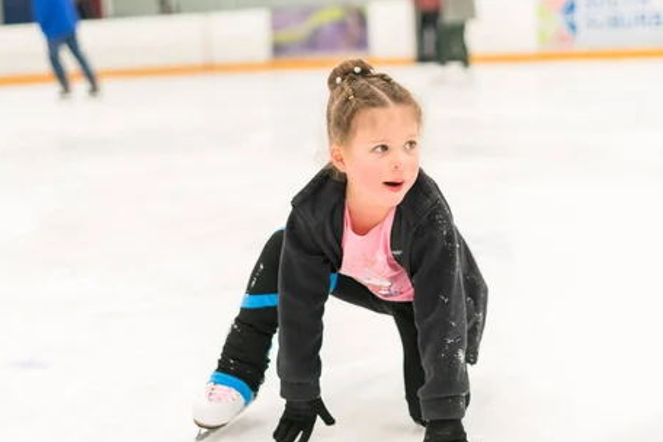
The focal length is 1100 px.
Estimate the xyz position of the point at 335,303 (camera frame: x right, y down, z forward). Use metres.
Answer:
(0.01, 0.17, 2.32)

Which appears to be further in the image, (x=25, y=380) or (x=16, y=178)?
(x=16, y=178)

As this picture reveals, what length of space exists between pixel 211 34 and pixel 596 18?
199 inches

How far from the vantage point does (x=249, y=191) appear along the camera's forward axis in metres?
3.97

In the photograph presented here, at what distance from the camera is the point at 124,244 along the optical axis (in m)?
3.09

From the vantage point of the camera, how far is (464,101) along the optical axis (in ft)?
24.5

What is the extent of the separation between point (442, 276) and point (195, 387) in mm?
568

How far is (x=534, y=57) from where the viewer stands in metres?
11.3

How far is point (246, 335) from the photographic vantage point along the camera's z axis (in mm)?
1636

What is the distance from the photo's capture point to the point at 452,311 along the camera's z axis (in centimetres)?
145

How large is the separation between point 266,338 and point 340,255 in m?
0.22

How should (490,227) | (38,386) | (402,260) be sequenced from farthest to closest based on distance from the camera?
(490,227)
(38,386)
(402,260)

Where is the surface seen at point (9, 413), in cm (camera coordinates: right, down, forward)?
(-50, 30, 174)

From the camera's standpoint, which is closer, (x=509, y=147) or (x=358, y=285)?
(x=358, y=285)

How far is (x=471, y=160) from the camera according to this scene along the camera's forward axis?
4.45 meters

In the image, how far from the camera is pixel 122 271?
2751 mm

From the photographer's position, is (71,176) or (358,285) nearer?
(358,285)

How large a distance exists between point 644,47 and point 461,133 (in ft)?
18.7

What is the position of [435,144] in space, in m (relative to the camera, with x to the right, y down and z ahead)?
(0.47, -0.35, 5.00)

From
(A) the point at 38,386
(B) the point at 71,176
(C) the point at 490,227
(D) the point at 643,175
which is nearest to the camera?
(A) the point at 38,386

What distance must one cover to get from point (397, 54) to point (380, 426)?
11567 millimetres

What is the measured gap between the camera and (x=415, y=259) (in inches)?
57.6

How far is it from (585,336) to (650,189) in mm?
1693
